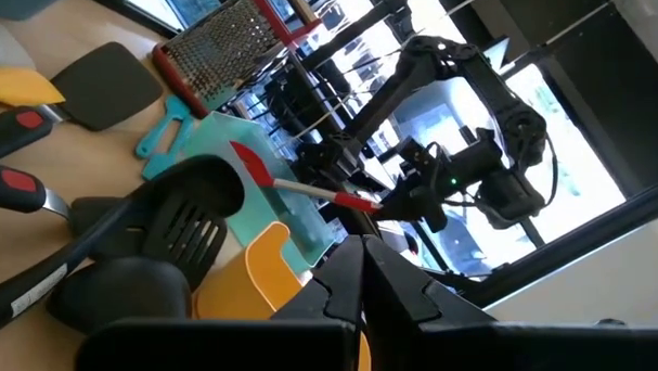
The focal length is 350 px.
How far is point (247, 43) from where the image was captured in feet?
1.859

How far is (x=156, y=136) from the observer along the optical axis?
1.474 feet

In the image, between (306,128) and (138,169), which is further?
(306,128)

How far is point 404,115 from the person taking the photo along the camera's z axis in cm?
322.4

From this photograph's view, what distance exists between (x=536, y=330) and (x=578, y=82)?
3651mm

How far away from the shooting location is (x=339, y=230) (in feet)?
3.148

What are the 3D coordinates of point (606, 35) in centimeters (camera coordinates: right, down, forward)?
(225.9, -122.2, 285.7)

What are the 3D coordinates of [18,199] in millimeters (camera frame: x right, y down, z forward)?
(-179, 8, 199)

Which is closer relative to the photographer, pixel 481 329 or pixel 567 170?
pixel 481 329

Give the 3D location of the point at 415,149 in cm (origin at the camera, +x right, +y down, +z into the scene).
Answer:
(12.8, -5.3, 51.9)

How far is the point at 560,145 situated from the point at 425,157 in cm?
316.0

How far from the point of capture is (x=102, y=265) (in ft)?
0.775

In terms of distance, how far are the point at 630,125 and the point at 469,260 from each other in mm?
1724

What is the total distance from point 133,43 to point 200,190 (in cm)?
32.8

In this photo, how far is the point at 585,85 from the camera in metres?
2.911

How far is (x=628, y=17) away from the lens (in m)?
2.798

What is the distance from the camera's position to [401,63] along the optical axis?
660 millimetres

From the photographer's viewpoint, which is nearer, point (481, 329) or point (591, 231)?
point (481, 329)

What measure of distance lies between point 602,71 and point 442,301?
3.712 meters

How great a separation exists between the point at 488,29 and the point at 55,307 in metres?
3.519

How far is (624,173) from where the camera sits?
9.547ft

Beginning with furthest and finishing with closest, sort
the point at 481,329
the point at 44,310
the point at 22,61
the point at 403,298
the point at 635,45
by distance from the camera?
the point at 635,45 → the point at 22,61 → the point at 44,310 → the point at 403,298 → the point at 481,329

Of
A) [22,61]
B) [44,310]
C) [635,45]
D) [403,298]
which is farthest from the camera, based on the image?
[635,45]
